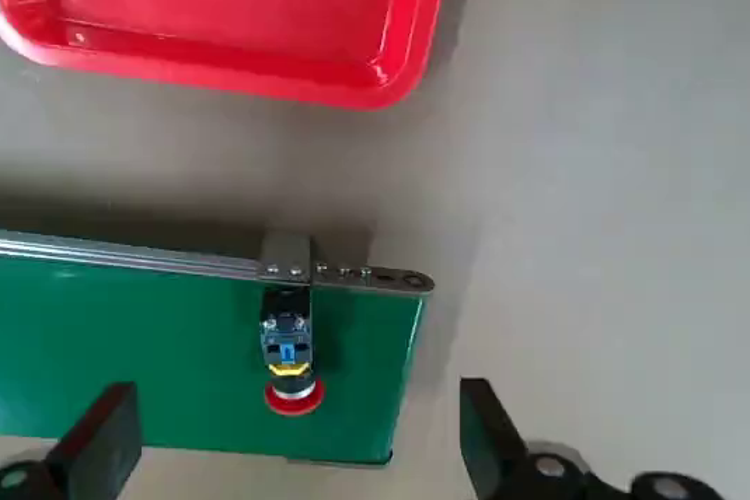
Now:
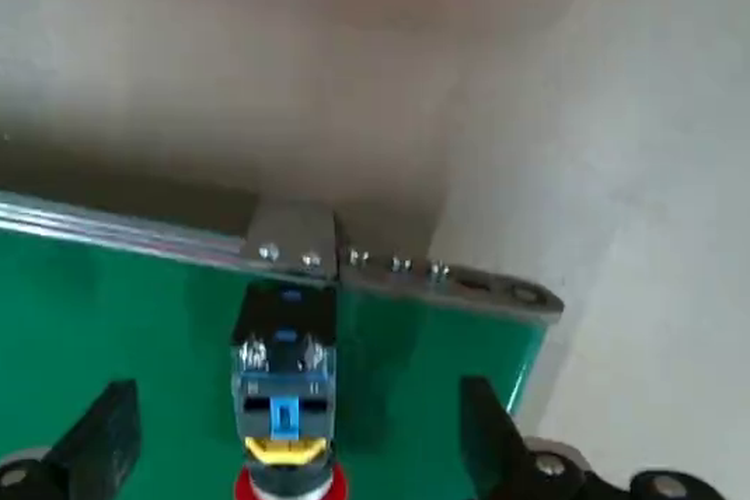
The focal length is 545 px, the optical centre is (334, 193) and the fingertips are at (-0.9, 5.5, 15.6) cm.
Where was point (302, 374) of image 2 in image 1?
[294, 332]
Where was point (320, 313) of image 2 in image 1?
[302, 301]
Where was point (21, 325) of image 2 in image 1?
[135, 316]
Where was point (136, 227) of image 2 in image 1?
[196, 260]
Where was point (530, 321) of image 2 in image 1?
[416, 297]
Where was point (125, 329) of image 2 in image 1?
[196, 315]
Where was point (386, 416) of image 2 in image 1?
[340, 351]
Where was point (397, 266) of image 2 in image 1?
[343, 272]
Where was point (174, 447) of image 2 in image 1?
[228, 375]
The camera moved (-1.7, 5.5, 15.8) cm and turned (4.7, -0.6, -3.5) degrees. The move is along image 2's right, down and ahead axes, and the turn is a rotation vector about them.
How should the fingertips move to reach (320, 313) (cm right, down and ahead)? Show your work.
In image 1: (302, 301)
Lens distortion: small
Without the rotation = (302, 301) rotated by (-4.7, 0.6, 3.5) degrees = (299, 346)
Disparity in y = 346 - 313 = 33 px
Pixels from centre = 346 - 193 = 153 px
Depth = (focal length * move down - pixels from centre * move ahead) / disparity = (545 * 5.5 - 153 * 15.8) / 33 = (2997.5 - 2417.4) / 33 = 580.1 / 33 = 17.6 cm
Right of the camera = (x - centre x) * depth / focal length = (320 - 334) * 17.6 / 545 = -0.5 cm
Down from the camera = (y - centre y) * depth / focal length = (313 - 193) * 17.6 / 545 = 3.9 cm
Offset = (right, down, depth) - fingertips = (-0.5, 3.9, 17.6) - (-0.9, 5.5, 15.6) = (0.4, -1.6, 2.0) cm
Between the fingers? no
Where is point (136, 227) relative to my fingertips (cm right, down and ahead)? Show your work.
In image 1: (196, 260)
Lens distortion: small
Without the rotation = (196, 260) rotated by (-4.7, 0.6, 3.5) degrees = (195, 297)
Disparity in y = 297 - 227 = 70 px
Pixels from centre = 297 - 193 = 104 px
Depth = (focal length * move down - pixels from centre * move ahead) / disparity = (545 * 5.5 - 104 * 15.8) / 70 = (2997.5 - 1643.2) / 70 = 1354.3 / 70 = 19.3 cm
Right of the camera = (x - centre x) * depth / focal length = (136 - 334) * 19.3 / 545 = -7.0 cm
Down from the camera = (y - centre y) * depth / focal length = (227 - 193) * 19.3 / 545 = 1.2 cm
Offset = (right, down, depth) - fingertips = (-7.0, 1.2, 19.3) - (-0.9, 5.5, 15.6) = (-6.1, -4.3, 3.7) cm
Between the fingers? no
